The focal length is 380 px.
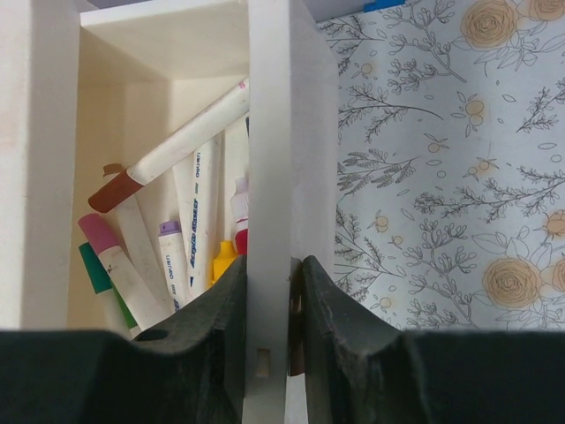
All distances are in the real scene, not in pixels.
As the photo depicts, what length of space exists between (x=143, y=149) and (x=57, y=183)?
61 mm

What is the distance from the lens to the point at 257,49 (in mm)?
123

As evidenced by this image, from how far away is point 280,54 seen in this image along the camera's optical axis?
0.400ft

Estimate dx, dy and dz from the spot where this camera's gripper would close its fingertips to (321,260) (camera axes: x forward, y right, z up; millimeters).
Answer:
(12, 19, 0)

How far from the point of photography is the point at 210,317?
0.085 m

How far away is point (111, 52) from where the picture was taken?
0.182 meters

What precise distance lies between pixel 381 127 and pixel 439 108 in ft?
0.155

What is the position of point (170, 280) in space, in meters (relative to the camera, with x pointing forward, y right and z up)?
(0.192, -0.056, -0.035)

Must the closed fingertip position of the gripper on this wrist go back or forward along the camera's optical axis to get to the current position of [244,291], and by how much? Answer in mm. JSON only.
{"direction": "back", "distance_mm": 34}

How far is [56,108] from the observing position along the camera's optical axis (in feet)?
0.493

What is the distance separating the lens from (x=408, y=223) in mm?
321

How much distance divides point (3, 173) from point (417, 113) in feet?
0.944

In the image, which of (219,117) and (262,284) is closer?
(262,284)

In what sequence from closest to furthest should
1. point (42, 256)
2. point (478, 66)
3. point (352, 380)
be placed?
point (352, 380)
point (42, 256)
point (478, 66)

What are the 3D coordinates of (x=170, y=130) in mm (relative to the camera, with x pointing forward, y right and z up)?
(203, -60, 44)

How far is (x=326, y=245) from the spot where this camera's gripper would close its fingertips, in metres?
0.031

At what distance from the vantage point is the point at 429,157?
315mm

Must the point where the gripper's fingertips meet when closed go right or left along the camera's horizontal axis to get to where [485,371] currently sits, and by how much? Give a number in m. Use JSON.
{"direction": "right", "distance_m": 0.020}

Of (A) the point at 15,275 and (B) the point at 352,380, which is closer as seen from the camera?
(B) the point at 352,380

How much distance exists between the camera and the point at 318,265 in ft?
0.416

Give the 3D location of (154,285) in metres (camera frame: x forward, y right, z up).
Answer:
(0.194, -0.065, -0.038)

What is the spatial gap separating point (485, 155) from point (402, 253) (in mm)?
101

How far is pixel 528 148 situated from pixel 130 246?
28.9 cm

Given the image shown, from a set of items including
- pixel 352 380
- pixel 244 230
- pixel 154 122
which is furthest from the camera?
pixel 154 122

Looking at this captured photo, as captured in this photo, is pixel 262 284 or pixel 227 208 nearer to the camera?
pixel 262 284

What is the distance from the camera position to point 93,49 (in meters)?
0.178

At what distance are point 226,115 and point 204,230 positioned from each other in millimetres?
57
